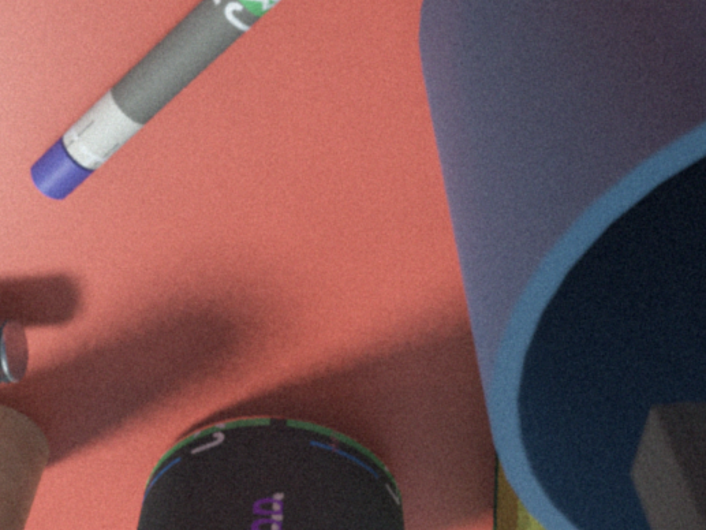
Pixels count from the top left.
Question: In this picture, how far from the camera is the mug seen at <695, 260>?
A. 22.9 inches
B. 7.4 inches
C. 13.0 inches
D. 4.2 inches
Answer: B

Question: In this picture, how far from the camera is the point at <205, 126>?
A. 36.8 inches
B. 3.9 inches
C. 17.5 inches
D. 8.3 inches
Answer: D

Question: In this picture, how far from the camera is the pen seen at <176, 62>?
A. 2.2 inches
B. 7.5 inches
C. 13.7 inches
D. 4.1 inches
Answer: B

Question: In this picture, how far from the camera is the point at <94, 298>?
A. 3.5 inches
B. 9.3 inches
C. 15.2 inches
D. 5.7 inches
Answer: B

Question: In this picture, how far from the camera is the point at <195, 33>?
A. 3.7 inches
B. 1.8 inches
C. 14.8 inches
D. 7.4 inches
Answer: D

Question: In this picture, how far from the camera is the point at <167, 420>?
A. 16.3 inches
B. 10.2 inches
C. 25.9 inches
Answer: B

